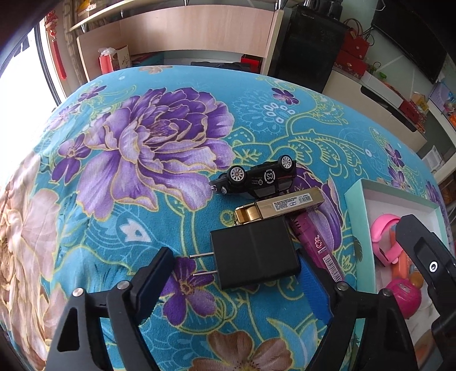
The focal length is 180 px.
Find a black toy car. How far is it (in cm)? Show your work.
Pixel: (270, 178)
Opposite edges: (251, 167), (258, 198)
Span in pixels = √((258 − 251)² + (198 − 167)²) = 32 px
Physical span ≈ 2.4 cm
Distance from the camera = focal length × physical span ÷ span in pixels = 180 × 2.4 ÷ 32 = 13.5 cm
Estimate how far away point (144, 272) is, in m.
0.079
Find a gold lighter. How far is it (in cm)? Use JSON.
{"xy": [309, 199], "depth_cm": 13.6}
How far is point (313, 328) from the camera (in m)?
0.099
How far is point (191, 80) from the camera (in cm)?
23.2
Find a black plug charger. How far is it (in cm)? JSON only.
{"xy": [252, 252], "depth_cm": 10.2}
